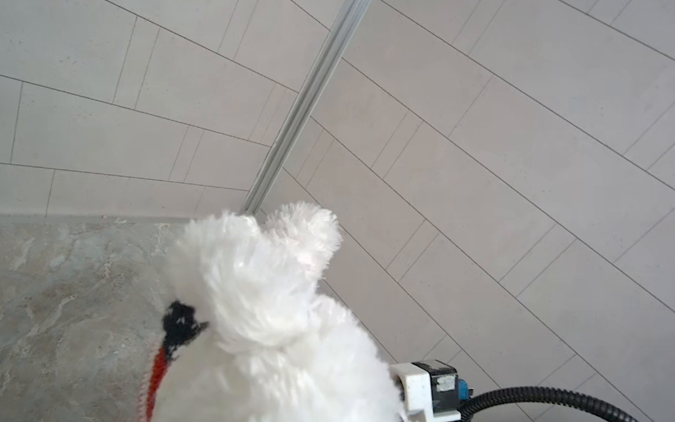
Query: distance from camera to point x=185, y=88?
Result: I'd estimate 681 mm.
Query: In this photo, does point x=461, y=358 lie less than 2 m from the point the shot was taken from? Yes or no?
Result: yes
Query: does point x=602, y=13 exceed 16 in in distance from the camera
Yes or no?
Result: yes
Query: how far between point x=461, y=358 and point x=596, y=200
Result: 337 mm
